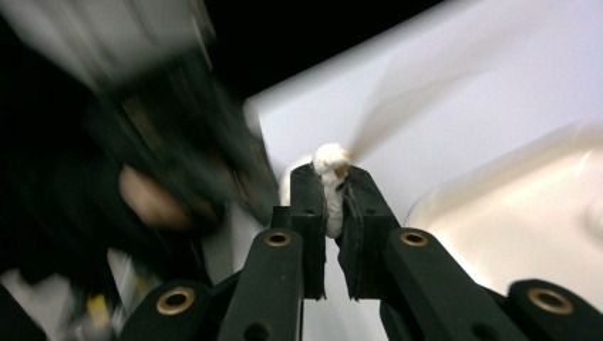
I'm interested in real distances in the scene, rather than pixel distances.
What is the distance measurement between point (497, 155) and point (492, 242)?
7.7 centimetres

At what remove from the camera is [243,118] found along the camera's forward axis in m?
0.16

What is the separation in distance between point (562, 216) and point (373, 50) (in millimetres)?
345

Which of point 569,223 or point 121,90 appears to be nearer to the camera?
point 121,90

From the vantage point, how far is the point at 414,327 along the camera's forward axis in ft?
0.19

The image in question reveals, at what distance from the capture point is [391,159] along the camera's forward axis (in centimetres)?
27.0

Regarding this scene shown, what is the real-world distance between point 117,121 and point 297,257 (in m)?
0.13

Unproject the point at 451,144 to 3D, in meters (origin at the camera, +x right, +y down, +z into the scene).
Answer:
(0.124, -0.021, 0.254)

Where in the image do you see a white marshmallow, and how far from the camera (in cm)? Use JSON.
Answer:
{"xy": [330, 182], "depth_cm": 10.3}

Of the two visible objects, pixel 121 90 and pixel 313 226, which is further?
pixel 121 90

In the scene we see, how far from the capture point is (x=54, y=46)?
11.9 cm

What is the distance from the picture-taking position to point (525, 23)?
1.113ft

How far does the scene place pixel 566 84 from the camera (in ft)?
0.82

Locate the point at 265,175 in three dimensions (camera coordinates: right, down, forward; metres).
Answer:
(-0.019, 0.003, 0.162)

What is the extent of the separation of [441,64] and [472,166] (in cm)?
17.1

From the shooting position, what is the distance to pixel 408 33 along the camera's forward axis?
445 millimetres

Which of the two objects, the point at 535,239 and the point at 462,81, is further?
the point at 462,81

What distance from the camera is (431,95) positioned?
313 mm
